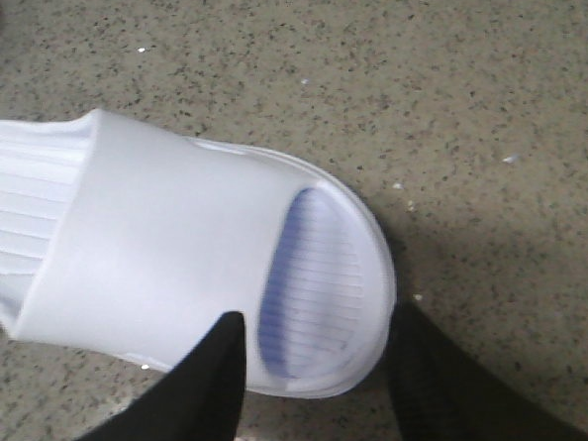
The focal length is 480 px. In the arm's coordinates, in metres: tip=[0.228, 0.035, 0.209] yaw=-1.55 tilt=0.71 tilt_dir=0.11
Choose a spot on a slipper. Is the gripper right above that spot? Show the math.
Slipper: at (142, 231)
Where the gripper would land: (336, 357)
Gap right in the picture ≈ -0.065 m
Gap up in the picture ≈ 0.043 m
Picture right, in the arm's axes = (cos(yaw), sin(yaw)) = (cos(-1.55), sin(-1.55)) = (0.021, -1.000)
Picture up, in the arm's axes = (-sin(yaw), cos(yaw)) = (1.000, 0.021)
Move = gap right × picture right + gap up × picture up = -0.065 × (0.021, -1.000) + 0.043 × (1.000, 0.021) = (0.042, 0.066) m
Target = tip + move = (0.228, 0.035) + (0.042, 0.066) = (0.270, 0.101) m
Distance to move = √(0.042² + 0.066²) = 0.078 m
Lined up (within 0.02 m)? 0.078 ≥ 0.02, so no
